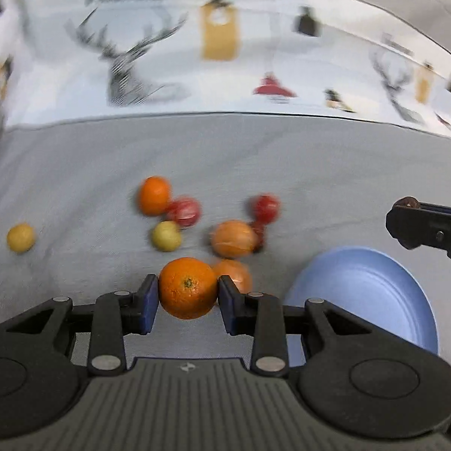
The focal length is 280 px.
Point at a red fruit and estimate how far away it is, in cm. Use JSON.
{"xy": [184, 211], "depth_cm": 26.5}
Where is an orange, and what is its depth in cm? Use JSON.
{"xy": [186, 280], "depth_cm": 14.9}
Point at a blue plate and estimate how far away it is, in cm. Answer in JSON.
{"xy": [362, 280], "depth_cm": 25.8}
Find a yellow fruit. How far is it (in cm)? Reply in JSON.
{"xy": [21, 236], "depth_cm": 23.2}
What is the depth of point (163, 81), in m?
0.417
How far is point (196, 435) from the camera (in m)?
0.040
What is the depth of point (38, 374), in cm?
5.1
